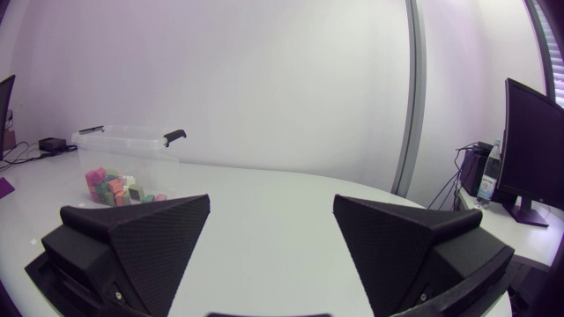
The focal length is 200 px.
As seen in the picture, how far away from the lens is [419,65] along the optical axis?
20.27 inches

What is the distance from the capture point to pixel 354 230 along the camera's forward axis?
0.09 m

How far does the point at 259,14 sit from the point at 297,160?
629 mm

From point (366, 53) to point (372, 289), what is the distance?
0.91 metres

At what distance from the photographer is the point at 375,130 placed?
82.3cm

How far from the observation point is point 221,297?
0.21 metres

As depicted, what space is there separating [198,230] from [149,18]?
97.7 centimetres

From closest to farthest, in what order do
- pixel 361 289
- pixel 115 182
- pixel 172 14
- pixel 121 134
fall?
1. pixel 361 289
2. pixel 115 182
3. pixel 121 134
4. pixel 172 14

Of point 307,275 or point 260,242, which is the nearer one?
point 307,275

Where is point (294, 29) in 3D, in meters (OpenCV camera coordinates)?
(0.084, -0.479, 0.704)

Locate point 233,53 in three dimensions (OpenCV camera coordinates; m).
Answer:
(-0.156, -0.372, 0.711)

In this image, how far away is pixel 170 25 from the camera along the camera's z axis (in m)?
0.65

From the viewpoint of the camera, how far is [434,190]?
0.91 metres

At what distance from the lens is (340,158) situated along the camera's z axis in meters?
0.84

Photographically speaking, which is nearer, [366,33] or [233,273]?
[233,273]

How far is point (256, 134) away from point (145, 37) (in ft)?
2.21

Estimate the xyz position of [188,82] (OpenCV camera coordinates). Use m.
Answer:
(-0.344, -0.265, 0.722)

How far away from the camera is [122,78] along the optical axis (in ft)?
2.24

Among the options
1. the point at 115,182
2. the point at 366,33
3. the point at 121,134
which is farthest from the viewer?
the point at 366,33

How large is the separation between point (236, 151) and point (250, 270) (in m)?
0.56

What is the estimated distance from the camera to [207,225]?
0.39 meters

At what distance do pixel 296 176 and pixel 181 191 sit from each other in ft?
1.38

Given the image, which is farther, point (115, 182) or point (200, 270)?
point (115, 182)
